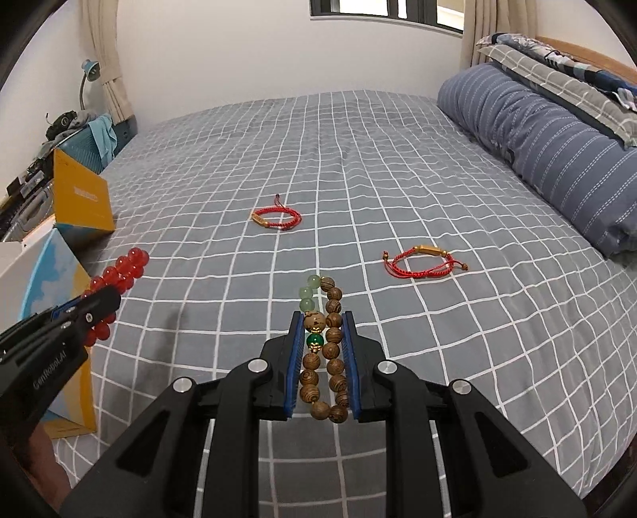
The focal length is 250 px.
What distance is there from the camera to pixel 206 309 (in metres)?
0.229

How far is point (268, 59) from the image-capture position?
780 millimetres

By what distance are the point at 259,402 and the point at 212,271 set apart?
0.784 feet

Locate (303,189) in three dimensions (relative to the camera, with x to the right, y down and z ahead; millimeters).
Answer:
(-37, -122, 411)

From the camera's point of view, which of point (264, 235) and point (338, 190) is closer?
point (264, 235)

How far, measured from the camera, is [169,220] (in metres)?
0.363

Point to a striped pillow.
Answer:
(557, 159)

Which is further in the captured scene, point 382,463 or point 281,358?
point 382,463

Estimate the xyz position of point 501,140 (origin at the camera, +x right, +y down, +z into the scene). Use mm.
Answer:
(498, -336, 498)

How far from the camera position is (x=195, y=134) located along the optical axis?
0.747 metres

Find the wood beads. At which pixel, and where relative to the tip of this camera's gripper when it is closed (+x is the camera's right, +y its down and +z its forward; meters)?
(323, 351), offset (-0.002, 0.003, -0.027)

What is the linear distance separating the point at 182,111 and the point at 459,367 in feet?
4.482

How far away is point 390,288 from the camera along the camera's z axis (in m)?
0.242

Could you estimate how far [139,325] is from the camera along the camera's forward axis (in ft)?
0.694

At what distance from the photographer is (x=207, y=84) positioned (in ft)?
2.692

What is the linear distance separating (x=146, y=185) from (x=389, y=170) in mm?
619

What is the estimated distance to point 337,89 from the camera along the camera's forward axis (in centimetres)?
89.9

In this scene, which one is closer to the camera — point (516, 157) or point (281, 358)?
point (281, 358)

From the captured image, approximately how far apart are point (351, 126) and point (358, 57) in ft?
1.512
